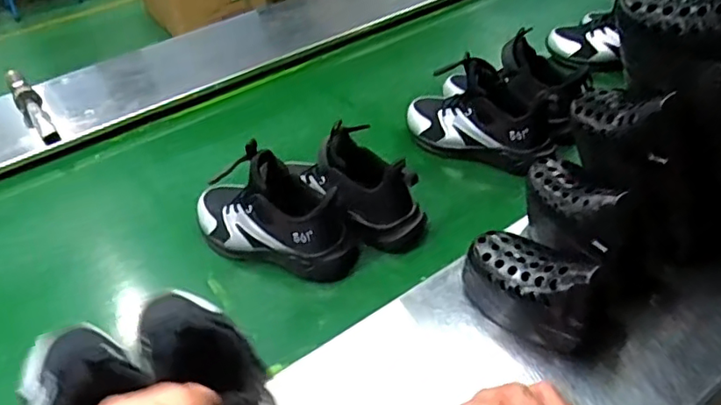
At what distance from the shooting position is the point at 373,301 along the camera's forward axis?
1.983 ft

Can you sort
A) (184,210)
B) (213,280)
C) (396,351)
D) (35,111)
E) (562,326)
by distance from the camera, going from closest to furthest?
(562,326) → (396,351) → (213,280) → (184,210) → (35,111)

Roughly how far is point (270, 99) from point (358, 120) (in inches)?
6.23

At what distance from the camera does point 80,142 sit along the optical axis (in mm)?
890

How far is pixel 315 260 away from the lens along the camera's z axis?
2.023 feet

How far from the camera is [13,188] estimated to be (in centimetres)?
79.7

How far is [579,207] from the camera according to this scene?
502 mm

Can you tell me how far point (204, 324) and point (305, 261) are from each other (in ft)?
0.768

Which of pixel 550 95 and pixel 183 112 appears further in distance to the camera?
pixel 183 112

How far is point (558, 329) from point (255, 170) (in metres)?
0.329

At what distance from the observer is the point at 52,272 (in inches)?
26.58

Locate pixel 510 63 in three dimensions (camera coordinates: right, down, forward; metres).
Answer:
(0.195, -0.180, 0.768)

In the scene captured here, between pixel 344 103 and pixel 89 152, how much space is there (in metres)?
0.383

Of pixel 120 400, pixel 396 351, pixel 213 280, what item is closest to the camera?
pixel 120 400

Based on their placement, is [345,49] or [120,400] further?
[345,49]

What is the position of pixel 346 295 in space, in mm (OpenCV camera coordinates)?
(-15, 97, 617)

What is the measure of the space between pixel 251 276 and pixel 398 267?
16.3cm

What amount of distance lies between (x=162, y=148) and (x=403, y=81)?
1.199 feet

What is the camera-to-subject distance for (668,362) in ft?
1.539

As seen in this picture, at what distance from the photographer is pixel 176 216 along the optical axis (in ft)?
2.398

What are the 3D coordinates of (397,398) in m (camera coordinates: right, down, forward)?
(0.036, 0.189, 0.570)

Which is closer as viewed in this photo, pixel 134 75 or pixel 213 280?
pixel 213 280

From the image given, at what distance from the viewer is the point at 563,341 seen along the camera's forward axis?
475 mm
